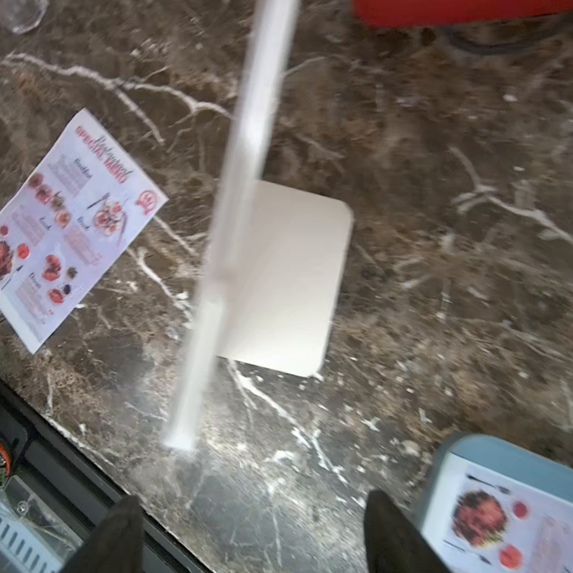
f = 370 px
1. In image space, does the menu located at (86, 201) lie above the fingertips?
Yes.
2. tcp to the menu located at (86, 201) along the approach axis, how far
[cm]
32.2 centimeters more.
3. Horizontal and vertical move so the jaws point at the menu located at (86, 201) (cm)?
Jog 17.7 centimeters left and 0.8 centimeters up.
